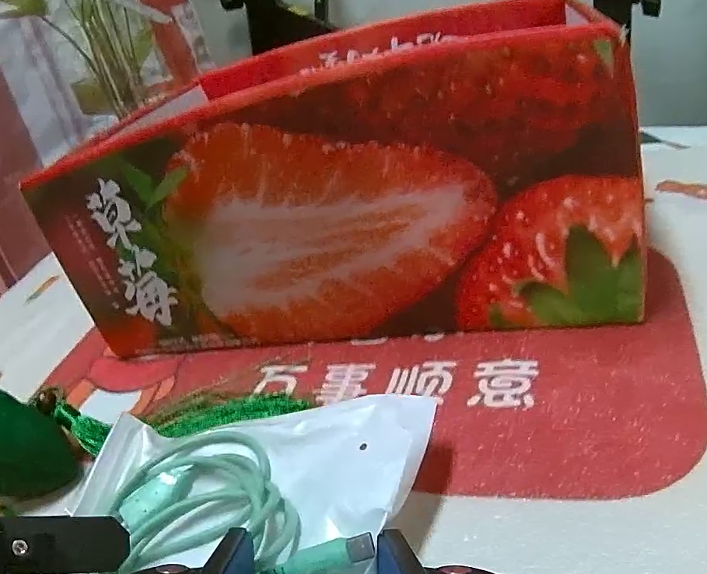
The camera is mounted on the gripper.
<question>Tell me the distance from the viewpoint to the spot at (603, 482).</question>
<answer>About 6.8 inches from the camera.</answer>
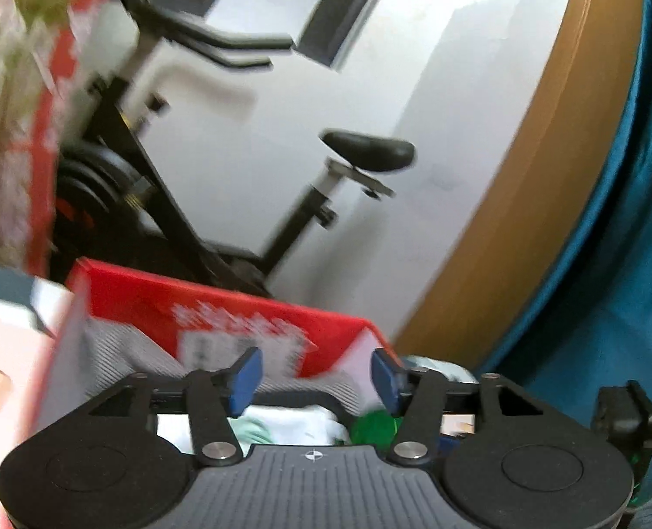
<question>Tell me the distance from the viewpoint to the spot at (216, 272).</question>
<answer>About 25.0 inches from the camera.</answer>
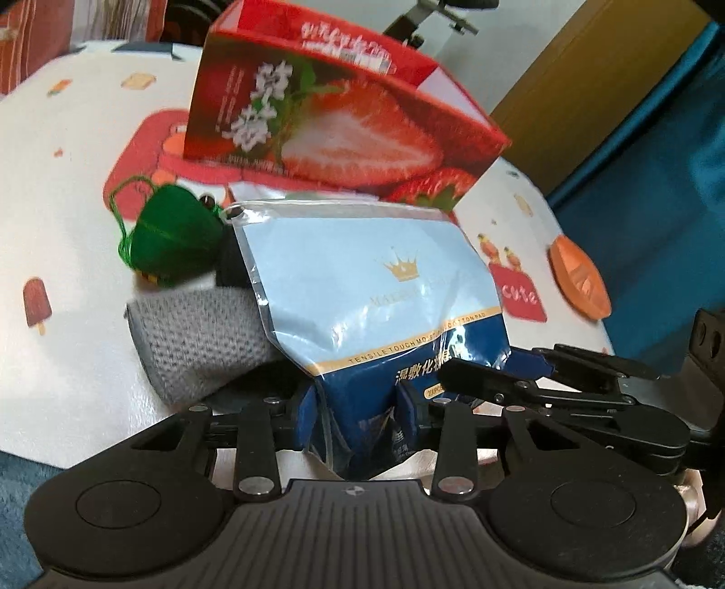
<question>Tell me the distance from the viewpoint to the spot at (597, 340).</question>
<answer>About 17.8 inches from the camera.</answer>
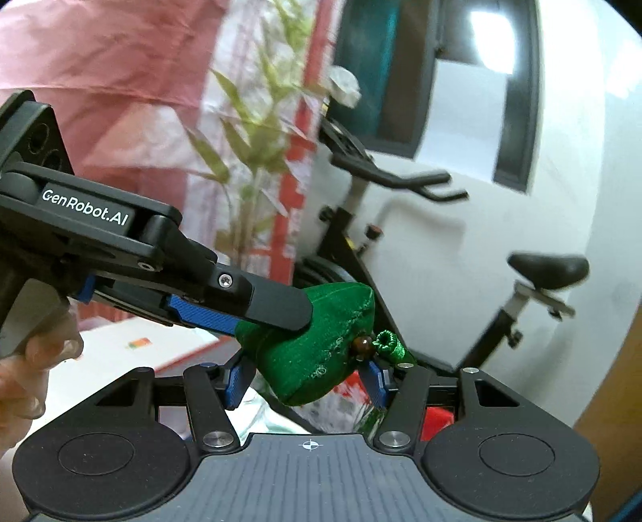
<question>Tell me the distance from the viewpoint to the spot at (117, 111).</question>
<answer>About 14.7 inches from the camera.</answer>
